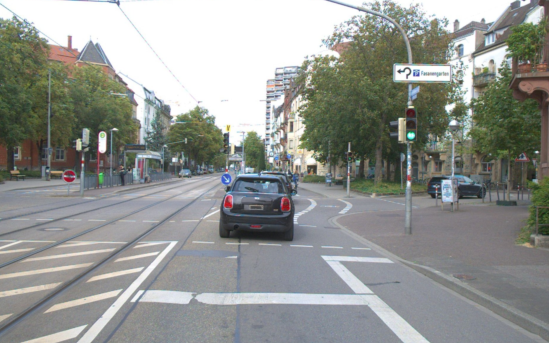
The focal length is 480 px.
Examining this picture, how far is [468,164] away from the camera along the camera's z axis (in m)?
58.9

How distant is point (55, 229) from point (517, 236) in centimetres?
1115

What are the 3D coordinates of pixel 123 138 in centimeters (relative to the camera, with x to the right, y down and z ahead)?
(-2220, -459, 7036)

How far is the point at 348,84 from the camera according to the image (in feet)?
105

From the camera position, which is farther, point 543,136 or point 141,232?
point 543,136

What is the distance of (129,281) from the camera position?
254 inches

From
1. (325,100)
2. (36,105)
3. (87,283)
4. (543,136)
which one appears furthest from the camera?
(36,105)

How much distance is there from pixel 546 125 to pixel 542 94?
1.11 metres

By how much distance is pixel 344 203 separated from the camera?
77.2ft

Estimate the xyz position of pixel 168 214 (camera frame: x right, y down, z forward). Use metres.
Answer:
(-3.55, 1.38, 16.00)

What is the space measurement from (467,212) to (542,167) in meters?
3.06

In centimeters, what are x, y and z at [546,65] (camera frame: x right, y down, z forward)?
(981, -365, 1704)

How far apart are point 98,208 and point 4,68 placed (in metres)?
30.7

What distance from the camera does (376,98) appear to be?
3114 cm

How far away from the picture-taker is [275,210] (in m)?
10.2

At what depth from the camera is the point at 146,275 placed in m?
6.90

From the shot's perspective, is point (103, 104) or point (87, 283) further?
point (103, 104)

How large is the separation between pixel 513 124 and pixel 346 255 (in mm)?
16196

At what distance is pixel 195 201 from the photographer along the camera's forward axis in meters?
22.6

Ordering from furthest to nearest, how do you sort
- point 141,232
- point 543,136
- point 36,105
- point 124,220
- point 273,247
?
point 36,105, point 543,136, point 124,220, point 141,232, point 273,247

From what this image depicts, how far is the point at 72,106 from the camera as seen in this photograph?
170ft

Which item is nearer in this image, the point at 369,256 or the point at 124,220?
the point at 369,256

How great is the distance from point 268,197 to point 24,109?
3991cm
